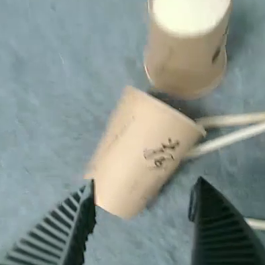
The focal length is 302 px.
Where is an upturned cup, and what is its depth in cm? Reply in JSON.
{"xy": [187, 42], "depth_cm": 19.5}
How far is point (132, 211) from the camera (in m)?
0.233
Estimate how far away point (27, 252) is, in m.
0.090
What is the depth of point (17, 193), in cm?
27.2
